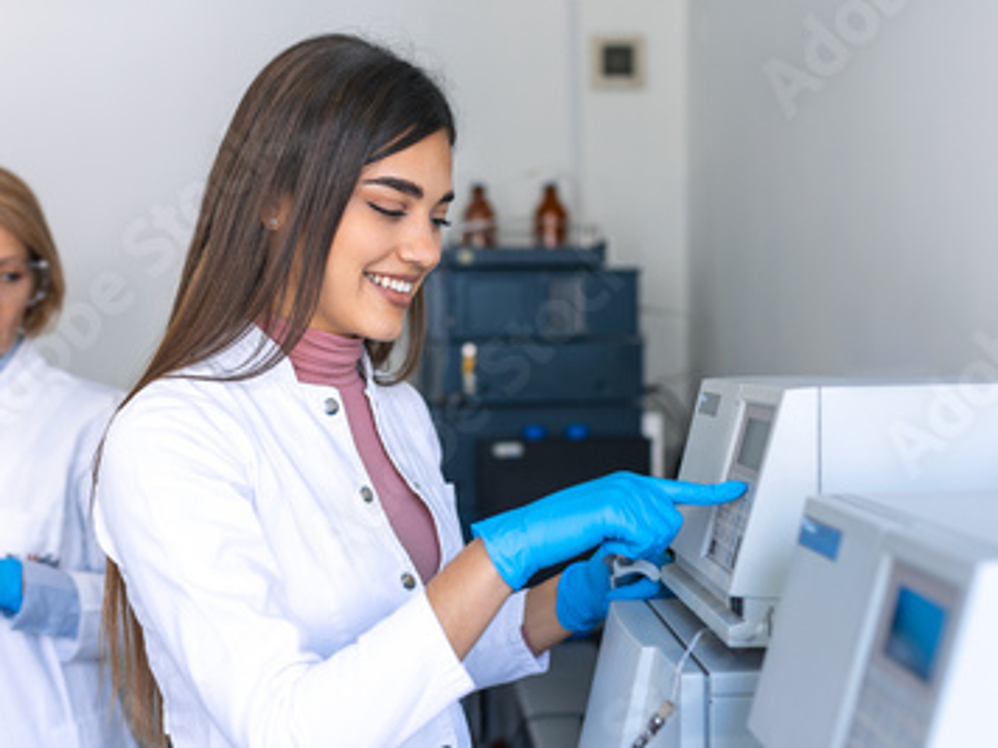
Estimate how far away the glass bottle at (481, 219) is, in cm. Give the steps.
Endpoints: (481, 183), (478, 249)
Real span ≈ 17.5 cm
Apparent span = √((481 − 478)² + (249 − 183)²) = 66 px
Focal length ≈ 1130 px
Depth = focal length × real span ÷ apparent span = 1130 × 17.5 ÷ 66 = 299.6 cm
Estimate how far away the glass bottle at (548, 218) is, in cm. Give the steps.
Endpoints: (551, 182), (550, 248)
Real span ≈ 17.5 cm
Apparent span = √((551 − 550)² + (248 − 182)²) = 66 px
Depth = focal length × real span ÷ apparent span = 1130 × 17.5 ÷ 66 = 299.6 cm
